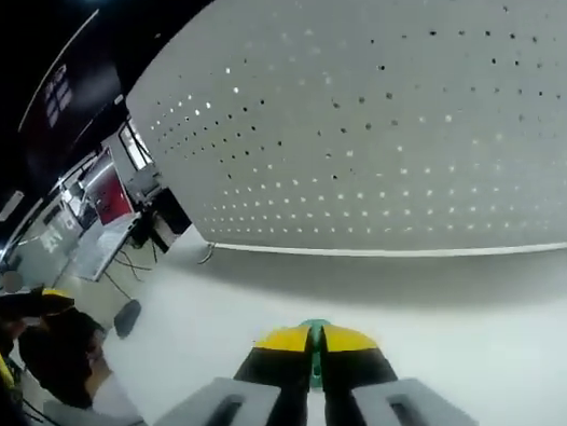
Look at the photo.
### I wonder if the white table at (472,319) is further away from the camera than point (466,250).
no

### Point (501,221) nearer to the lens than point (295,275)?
yes

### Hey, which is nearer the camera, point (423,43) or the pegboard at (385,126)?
point (423,43)

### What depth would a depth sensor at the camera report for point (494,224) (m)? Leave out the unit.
0.177

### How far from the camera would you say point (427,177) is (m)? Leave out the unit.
0.193

